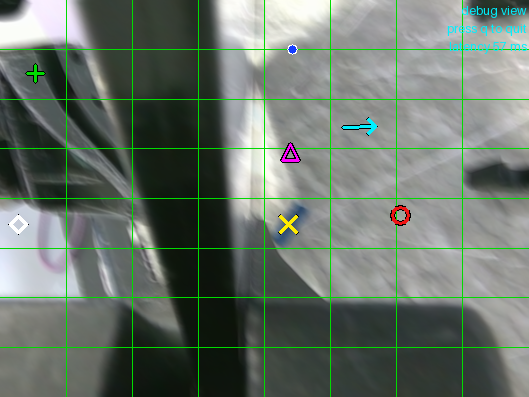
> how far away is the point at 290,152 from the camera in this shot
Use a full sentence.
The camera is separated from the point at 290,152 by 414 mm.
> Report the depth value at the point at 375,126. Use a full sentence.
Seen from the camera, the point at 375,126 lies at a depth of 365 mm.
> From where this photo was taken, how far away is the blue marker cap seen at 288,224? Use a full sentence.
The blue marker cap seen at 288,224 has a depth from the camera of 382 mm.
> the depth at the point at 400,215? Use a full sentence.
From where the picture was taken, the point at 400,215 is about 327 mm away.
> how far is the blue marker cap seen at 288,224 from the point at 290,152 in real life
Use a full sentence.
The real-world distance between the point at 290,152 and the blue marker cap seen at 288,224 is approximately 76 mm.
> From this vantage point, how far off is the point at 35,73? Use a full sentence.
In this image, the depth of the point at 35,73 is roughly 240 mm.
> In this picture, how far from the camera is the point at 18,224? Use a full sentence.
From the viewpoint of this photo, the point at 18,224 is 745 mm away.
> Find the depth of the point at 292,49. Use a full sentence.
The estimated depth of the point at 292,49 from the camera is 458 mm.
